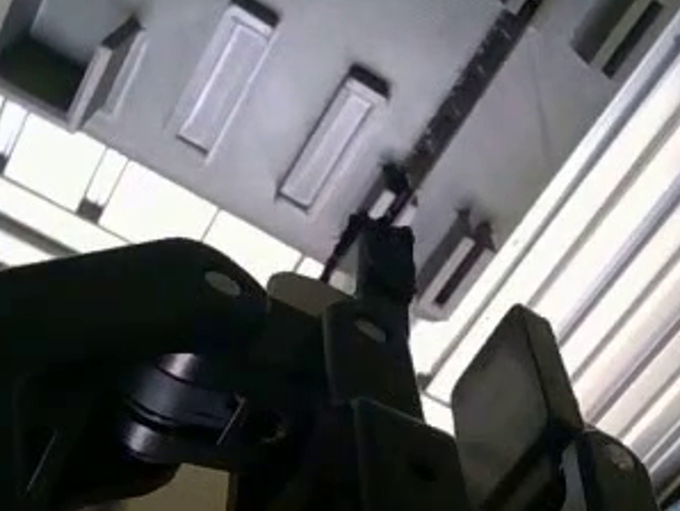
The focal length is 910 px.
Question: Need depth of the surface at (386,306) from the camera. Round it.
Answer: In this image, the depth of the surface at (386,306) is roughly 12 centimeters.

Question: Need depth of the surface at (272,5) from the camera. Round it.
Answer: In this image, the depth of the surface at (272,5) is roughly 33 centimeters.

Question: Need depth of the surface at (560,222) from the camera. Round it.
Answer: In this image, the depth of the surface at (560,222) is roughly 37 centimeters.

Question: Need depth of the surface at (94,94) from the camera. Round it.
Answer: In this image, the depth of the surface at (94,94) is roughly 32 centimeters.

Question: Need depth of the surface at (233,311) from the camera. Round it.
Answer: In this image, the depth of the surface at (233,311) is roughly 10 centimeters.

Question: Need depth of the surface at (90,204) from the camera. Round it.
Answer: In this image, the depth of the surface at (90,204) is roughly 37 centimeters.

